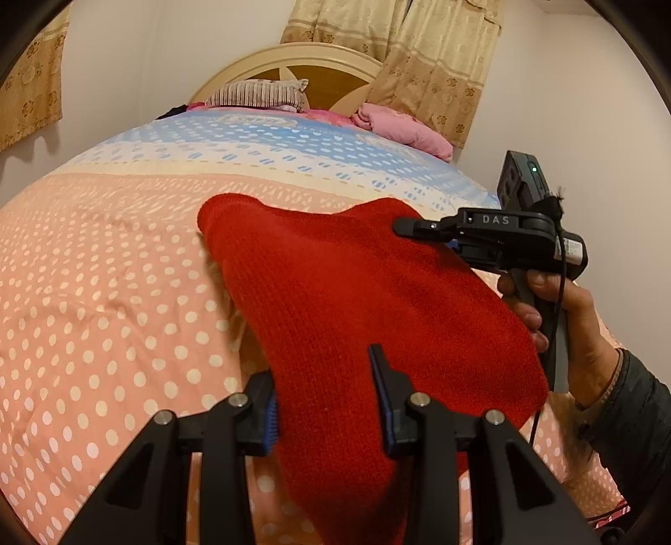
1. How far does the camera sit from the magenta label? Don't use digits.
no magenta label in this image
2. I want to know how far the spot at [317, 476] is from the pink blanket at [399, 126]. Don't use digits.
one hundred forty-nine centimetres
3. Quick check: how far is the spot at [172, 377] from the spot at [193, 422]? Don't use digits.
eight centimetres
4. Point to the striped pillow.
[256, 94]
